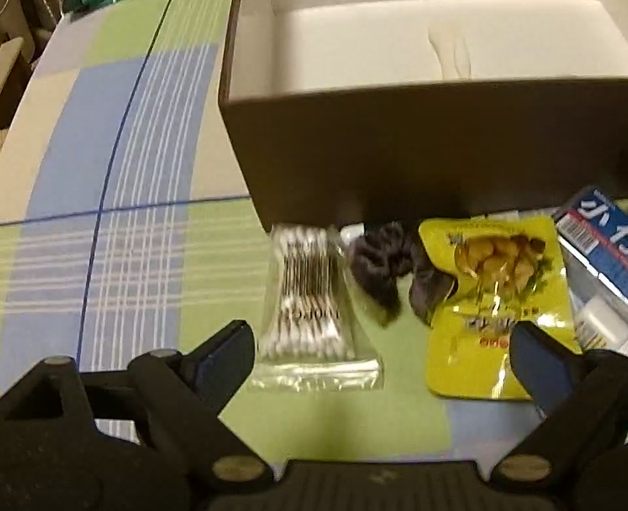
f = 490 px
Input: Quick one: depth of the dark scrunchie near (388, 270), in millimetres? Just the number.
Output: 263
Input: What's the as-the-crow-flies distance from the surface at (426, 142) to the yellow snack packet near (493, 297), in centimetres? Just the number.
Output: 8.7
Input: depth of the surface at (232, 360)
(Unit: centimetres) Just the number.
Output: 12.7
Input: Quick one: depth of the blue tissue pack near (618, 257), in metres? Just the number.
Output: 0.244
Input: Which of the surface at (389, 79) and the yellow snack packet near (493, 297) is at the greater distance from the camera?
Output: surface at (389, 79)
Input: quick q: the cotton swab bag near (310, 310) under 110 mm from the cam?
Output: No.
